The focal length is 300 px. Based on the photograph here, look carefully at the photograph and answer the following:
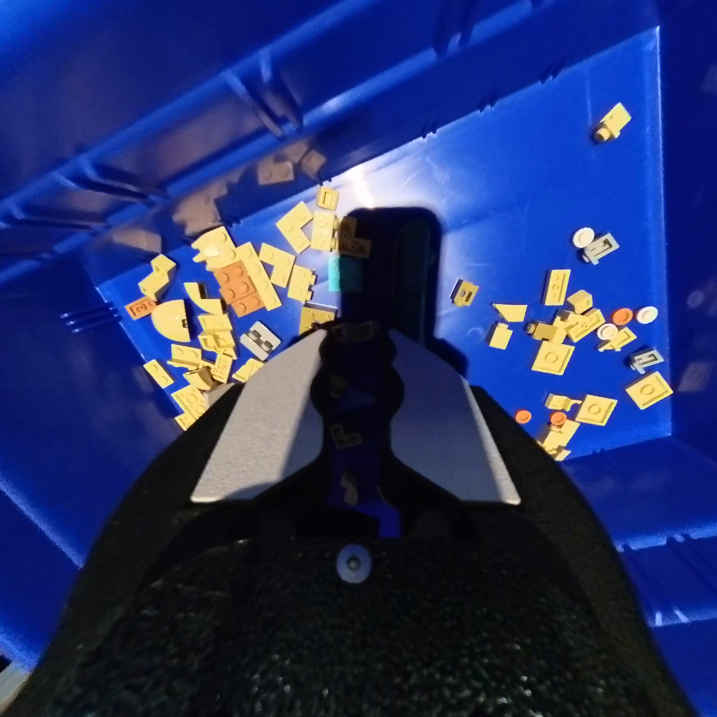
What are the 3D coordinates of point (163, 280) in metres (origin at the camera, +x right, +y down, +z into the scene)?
(-0.095, -0.038, 0.147)

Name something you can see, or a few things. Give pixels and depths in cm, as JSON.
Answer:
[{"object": "deep blue plastic bin", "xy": [116, 116], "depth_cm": 6.0}, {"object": "scattered tan plastic bricks", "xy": [248, 283], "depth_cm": 14.6}]

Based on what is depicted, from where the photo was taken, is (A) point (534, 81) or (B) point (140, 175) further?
(A) point (534, 81)

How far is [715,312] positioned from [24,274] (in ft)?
0.882

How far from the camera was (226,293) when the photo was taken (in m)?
0.146

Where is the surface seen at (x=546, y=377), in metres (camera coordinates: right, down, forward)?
(0.099, 0.010, 0.159)

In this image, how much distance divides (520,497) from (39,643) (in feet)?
0.541

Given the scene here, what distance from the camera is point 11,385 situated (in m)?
0.115

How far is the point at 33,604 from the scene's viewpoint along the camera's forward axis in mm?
105

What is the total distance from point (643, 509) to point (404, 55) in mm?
200

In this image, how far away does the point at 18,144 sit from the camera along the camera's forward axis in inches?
2.26

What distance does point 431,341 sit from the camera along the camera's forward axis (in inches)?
6.11

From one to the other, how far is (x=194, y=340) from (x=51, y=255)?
2.64 inches

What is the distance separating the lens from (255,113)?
2.81 inches

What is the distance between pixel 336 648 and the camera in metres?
0.041

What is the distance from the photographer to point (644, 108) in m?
0.116

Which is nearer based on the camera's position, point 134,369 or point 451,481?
point 451,481

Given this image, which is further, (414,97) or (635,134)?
(635,134)
